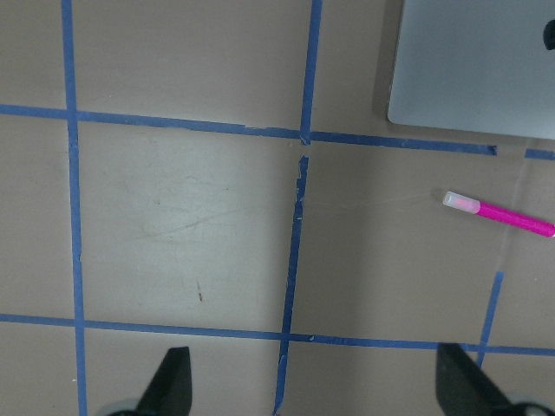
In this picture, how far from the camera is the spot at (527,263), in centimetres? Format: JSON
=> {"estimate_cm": 46.7}
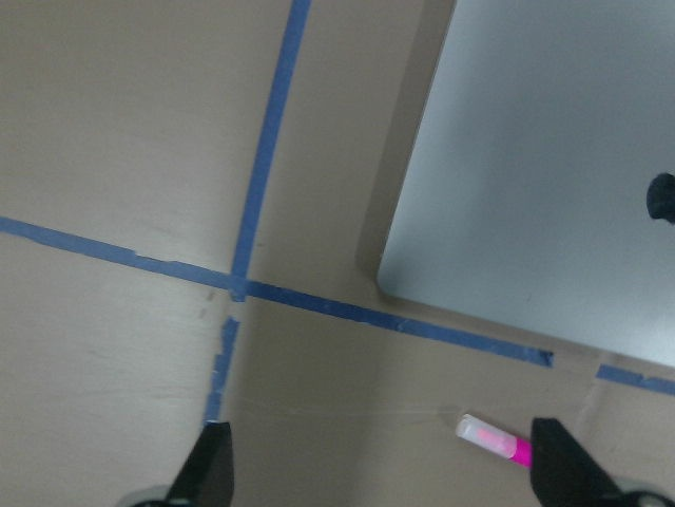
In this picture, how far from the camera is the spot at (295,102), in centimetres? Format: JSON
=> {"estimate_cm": 28.4}
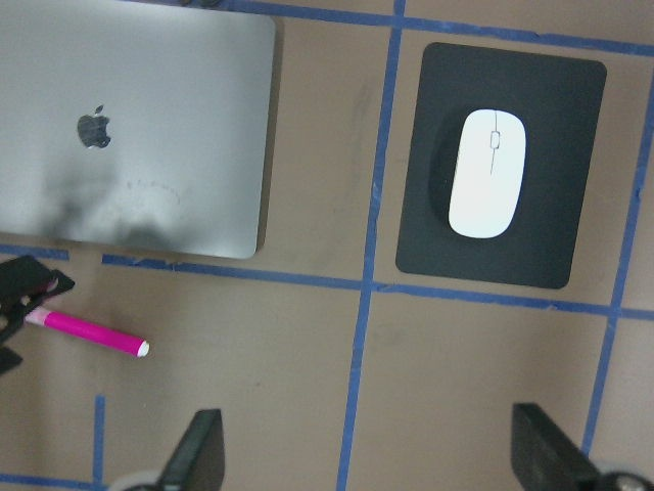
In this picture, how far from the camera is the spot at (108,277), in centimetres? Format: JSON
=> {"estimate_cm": 45.0}
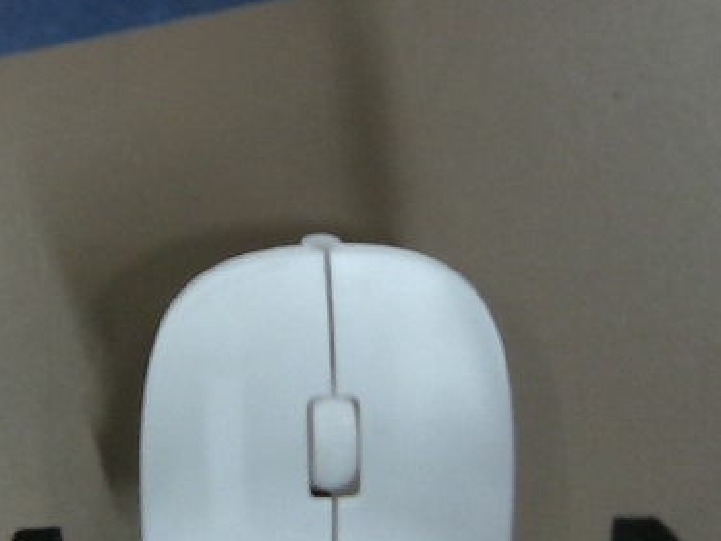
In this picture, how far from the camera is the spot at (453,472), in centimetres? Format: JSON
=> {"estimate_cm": 14.1}
